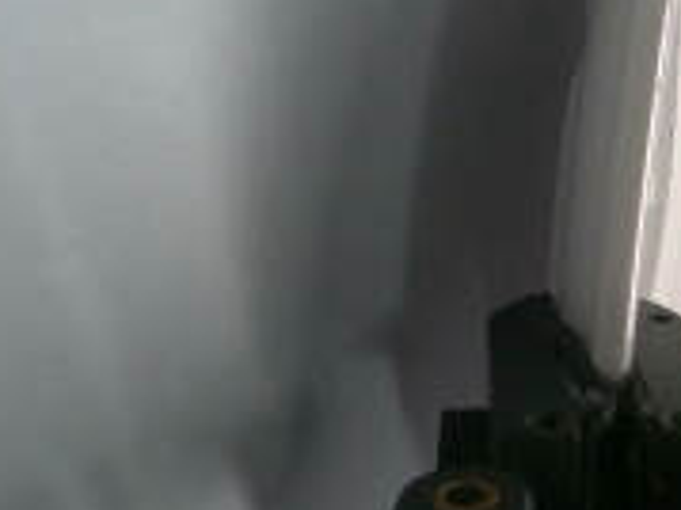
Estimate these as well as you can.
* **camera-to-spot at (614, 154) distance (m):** 0.094
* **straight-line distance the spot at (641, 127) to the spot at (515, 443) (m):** 0.040
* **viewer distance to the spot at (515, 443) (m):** 0.079
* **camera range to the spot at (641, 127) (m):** 0.092
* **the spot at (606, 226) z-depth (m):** 0.095
